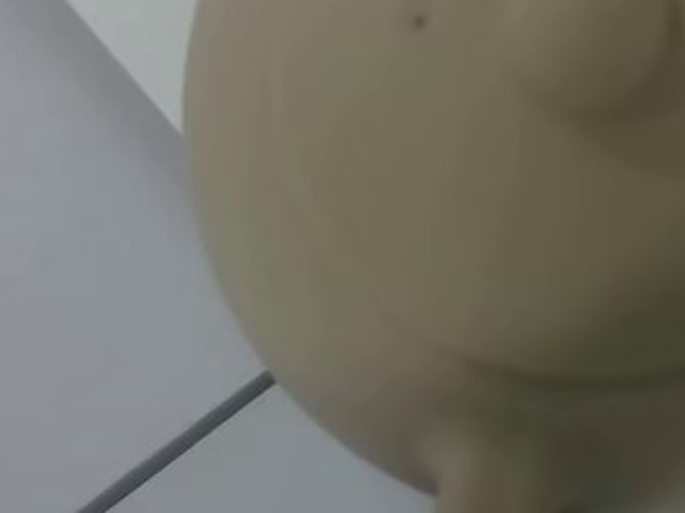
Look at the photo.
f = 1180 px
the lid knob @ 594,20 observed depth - 96 mm.
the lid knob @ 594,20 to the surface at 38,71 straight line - 308 mm.
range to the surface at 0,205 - 371 mm.
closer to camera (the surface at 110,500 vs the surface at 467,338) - The surface at 467,338.
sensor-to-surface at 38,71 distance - 380 mm.
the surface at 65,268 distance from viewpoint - 368 mm.
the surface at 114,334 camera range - 362 mm.
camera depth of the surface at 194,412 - 355 mm.
